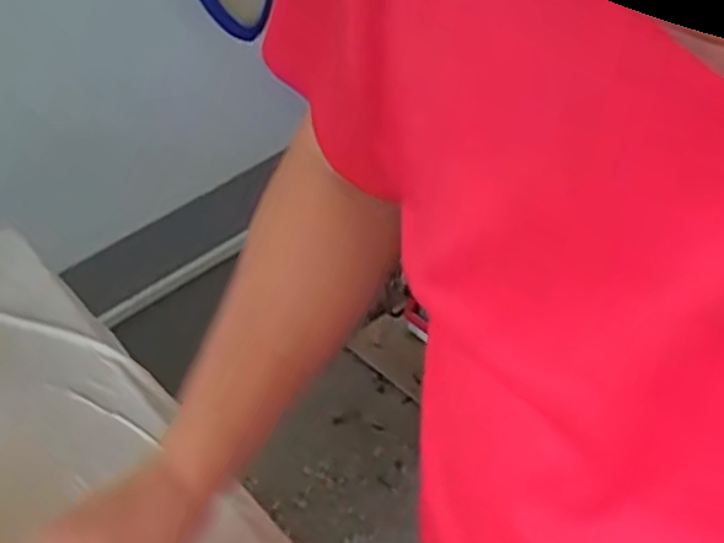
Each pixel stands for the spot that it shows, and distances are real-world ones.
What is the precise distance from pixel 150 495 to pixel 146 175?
1.155m

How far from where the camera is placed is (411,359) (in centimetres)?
185.5

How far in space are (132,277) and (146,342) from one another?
116 millimetres

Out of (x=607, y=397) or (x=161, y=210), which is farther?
(x=161, y=210)

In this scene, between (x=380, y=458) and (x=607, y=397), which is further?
(x=380, y=458)

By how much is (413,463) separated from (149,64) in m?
0.929

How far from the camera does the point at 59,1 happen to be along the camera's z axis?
4.317 feet

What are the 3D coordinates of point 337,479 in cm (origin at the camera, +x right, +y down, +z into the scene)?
(-4.8, 40.0, 164.4)

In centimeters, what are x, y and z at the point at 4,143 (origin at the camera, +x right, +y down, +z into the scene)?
(-55.0, -19.8, 128.3)

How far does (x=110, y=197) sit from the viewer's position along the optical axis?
145.9cm

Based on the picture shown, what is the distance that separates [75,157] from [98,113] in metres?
0.094

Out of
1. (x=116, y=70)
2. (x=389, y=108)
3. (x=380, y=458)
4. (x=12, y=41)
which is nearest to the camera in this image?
(x=389, y=108)

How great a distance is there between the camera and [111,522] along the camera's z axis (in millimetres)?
465

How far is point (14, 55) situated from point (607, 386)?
125.1 cm

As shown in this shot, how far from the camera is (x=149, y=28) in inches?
59.47

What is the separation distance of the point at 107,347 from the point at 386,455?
105.4cm

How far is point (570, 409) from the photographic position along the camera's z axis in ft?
1.006

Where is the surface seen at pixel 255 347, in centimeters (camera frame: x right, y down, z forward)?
(-6.5, 4.6, 51.2)

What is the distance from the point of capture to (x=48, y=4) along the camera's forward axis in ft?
4.240

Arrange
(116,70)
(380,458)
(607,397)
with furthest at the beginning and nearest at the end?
1. (380,458)
2. (116,70)
3. (607,397)

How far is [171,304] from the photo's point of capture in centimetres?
152.6

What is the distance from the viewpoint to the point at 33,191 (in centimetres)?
131.3

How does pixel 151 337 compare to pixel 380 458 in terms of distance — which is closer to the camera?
pixel 151 337
